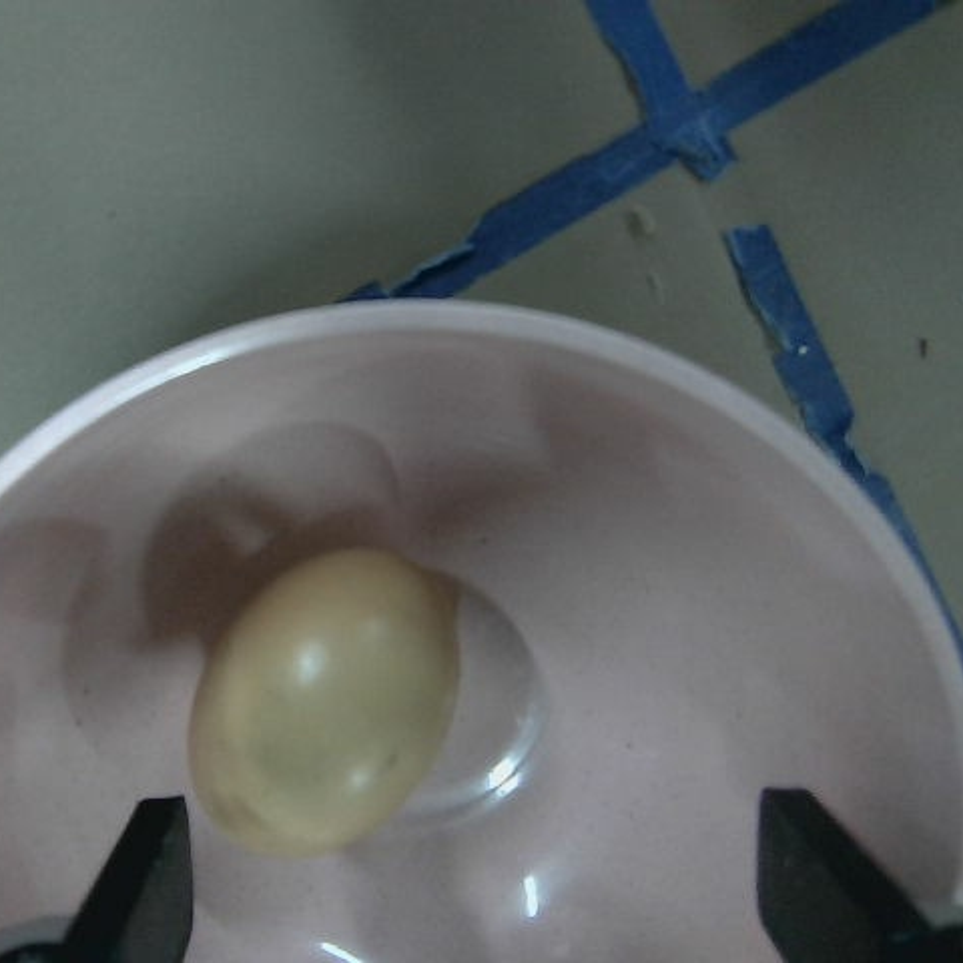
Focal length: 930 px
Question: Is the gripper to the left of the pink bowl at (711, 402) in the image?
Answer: Yes.

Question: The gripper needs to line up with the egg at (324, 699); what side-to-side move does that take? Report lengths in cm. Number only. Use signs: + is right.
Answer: -2.4

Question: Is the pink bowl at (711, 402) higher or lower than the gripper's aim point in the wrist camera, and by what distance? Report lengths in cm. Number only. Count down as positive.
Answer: -7.2

